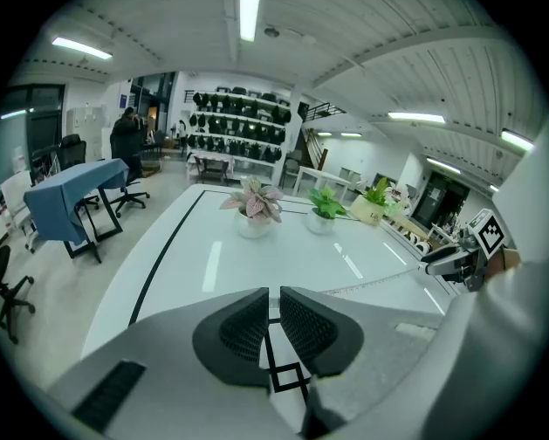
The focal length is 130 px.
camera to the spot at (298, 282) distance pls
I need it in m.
around 0.17 m

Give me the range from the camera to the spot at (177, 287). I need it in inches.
around 5 in

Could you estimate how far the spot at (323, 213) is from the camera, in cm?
around 27 cm

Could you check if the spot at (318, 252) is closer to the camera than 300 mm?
yes

